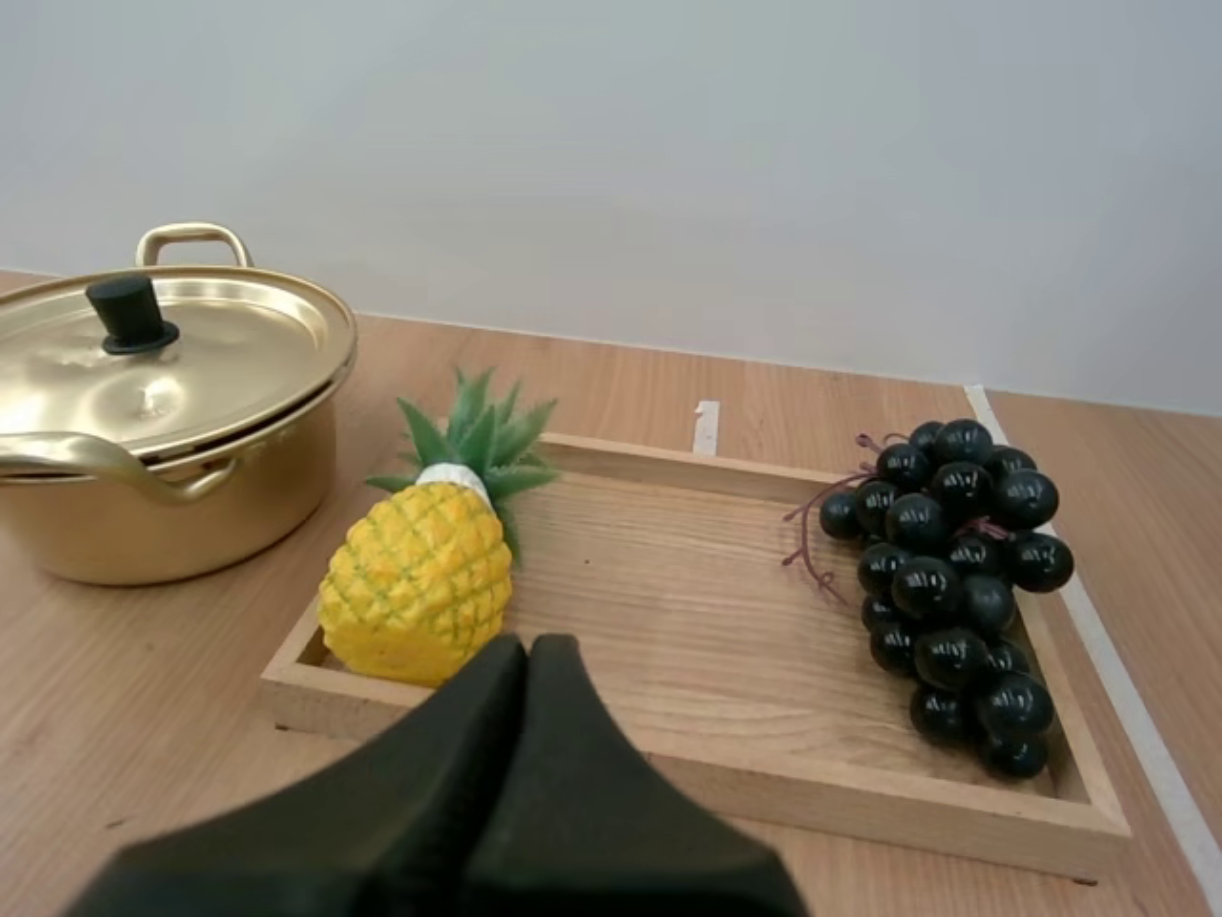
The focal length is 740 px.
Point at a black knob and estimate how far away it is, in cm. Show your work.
Position in the image: (125, 300)
Endpoints: (121, 278), (144, 349)
Size in the image = √((144 − 121)² + (349 − 278)²) = 75 px
Physical size ≈ 2.8 cm
Distance = focal length × physical size ÷ size in the image = 740 × 2.8 ÷ 75 = 27.6 cm
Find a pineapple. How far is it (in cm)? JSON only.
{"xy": [417, 587], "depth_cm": 21.6}
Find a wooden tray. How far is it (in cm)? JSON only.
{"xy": [728, 667], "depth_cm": 26.5}
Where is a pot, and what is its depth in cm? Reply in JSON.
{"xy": [167, 428], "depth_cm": 26.2}
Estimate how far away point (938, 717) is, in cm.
23.3
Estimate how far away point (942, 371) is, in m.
0.464
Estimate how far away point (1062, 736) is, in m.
0.231
